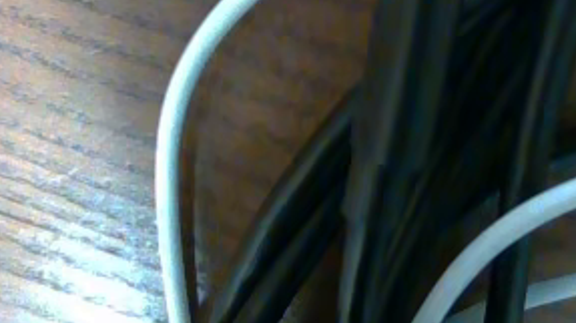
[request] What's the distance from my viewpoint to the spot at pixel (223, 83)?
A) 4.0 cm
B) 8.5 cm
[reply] B
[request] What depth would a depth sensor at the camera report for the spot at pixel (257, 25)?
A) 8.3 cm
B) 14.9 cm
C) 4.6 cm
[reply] A
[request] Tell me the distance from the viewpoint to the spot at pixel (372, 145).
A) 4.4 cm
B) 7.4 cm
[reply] B
